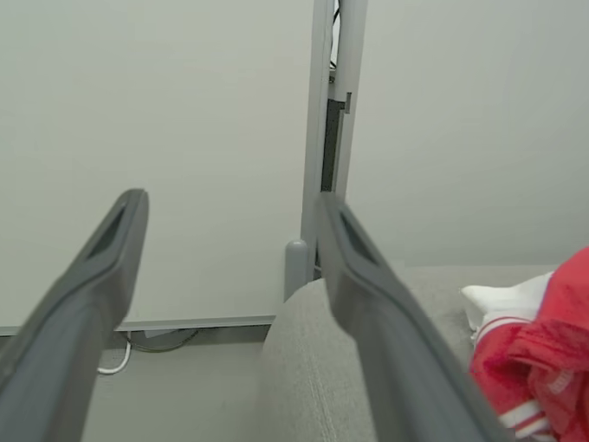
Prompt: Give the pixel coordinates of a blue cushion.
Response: I can't see the blue cushion here.

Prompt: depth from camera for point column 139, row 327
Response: The camera is 79.2 centimeters from point column 139, row 327.

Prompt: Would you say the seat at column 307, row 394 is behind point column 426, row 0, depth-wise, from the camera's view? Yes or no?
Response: no

